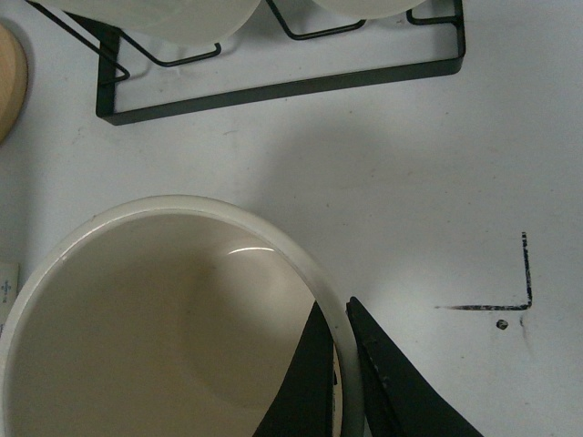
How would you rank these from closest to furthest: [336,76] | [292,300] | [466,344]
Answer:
1. [292,300]
2. [466,344]
3. [336,76]

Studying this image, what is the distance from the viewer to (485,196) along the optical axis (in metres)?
0.181

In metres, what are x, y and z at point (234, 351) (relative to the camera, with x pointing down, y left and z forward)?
(0.055, 0.024, 0.153)

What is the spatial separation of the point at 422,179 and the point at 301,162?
0.221 ft

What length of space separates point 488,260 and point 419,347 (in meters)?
0.054

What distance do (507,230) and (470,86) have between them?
0.078 metres

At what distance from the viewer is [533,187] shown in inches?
6.91

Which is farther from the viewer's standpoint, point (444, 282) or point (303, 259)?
point (444, 282)

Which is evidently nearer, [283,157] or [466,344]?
[466,344]

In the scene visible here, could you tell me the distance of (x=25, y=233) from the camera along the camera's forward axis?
0.261 meters

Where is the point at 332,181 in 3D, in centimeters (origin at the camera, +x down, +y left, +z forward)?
(-2.3, -2.3, 20.3)

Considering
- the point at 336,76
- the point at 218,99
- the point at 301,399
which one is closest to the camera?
the point at 301,399

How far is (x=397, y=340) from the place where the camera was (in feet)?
0.594

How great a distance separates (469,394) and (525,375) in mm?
26

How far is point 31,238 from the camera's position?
259 millimetres

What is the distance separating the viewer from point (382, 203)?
0.636 feet

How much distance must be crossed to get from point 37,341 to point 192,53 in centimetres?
20.3

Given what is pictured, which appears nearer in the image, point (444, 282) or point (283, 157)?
point (444, 282)

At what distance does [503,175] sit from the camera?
18.0 cm

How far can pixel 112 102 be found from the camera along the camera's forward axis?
0.250 meters

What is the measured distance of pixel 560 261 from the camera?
0.551 ft

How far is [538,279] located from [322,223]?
10.7cm

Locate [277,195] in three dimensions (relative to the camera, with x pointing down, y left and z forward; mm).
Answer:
(-16, 8, 211)
